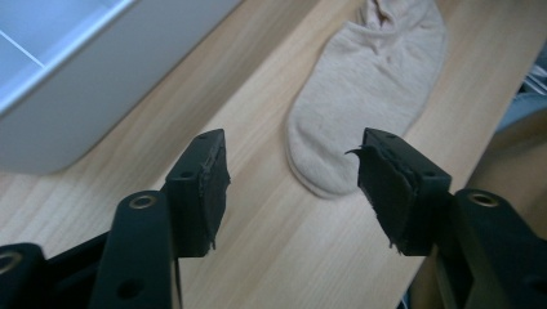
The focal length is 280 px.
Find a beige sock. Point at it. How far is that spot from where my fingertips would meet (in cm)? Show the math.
Where the fingertips would meet: at (297, 173), depth ≈ 11.4 cm
Beige sock: at (369, 85), depth ≈ 21.7 cm
Forward = object depth - fingertip depth = 21.7 - 11.4 = 10.3 cm
Right of the fingertips ≈ 6.5 cm
Down from the fingertips ≈ -6.1 cm
Straight-line distance = sqrt(forward^2 + right^2 + down^2) = sqrt(10.3^2 + 6.5^2 + (-6.1)^2) = 13.6 cm
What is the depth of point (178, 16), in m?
0.157
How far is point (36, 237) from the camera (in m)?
0.166
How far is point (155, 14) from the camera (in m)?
0.140
